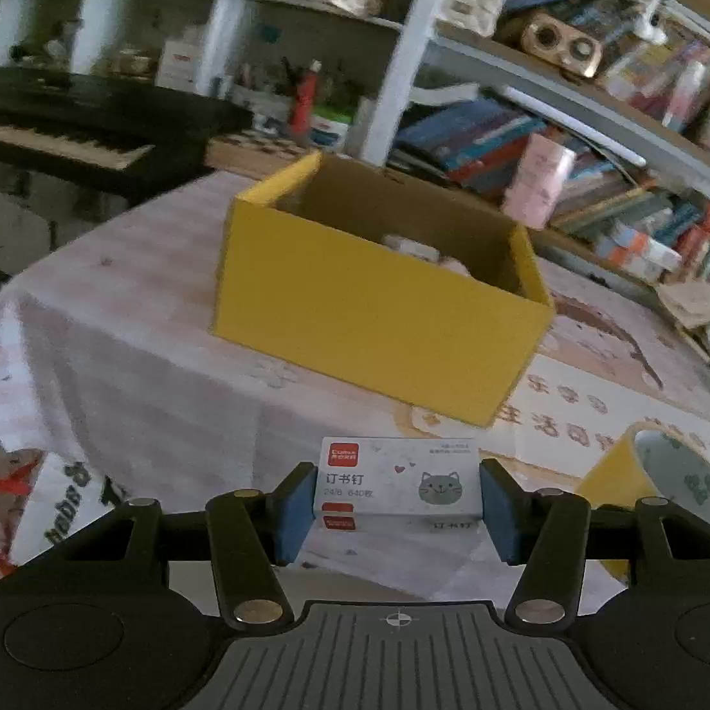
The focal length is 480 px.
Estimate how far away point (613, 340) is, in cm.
64.9
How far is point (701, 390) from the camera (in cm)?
63.0
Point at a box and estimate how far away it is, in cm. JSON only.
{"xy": [310, 292], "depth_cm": 33.4}
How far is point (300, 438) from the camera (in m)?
0.345
